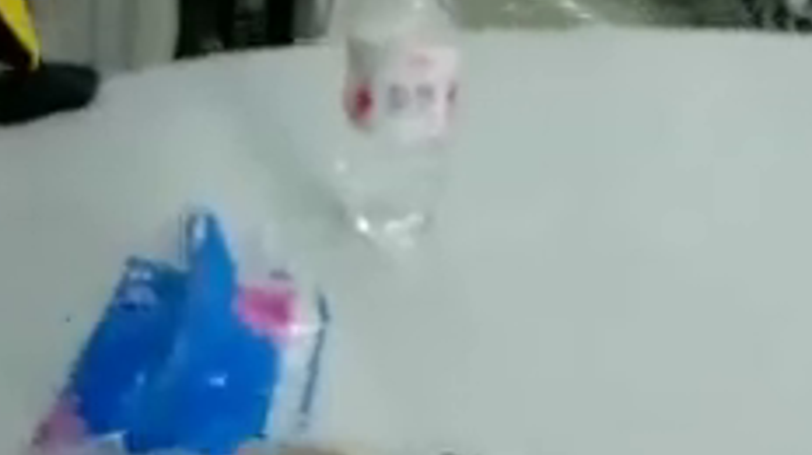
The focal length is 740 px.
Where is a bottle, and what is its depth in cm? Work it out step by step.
Pixel: (404, 61)
Edges: (347, 73), (455, 77)
Size in pixels = √((455 - 347)² + (77 - 73)²) = 108 px
Real size ≈ 5.4 cm
Depth = focal length · real size / size in pixels = 740 · 5.4 / 108 = 37.0 cm
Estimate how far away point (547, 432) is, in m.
0.309
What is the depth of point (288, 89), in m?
0.562
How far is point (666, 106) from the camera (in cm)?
62.9
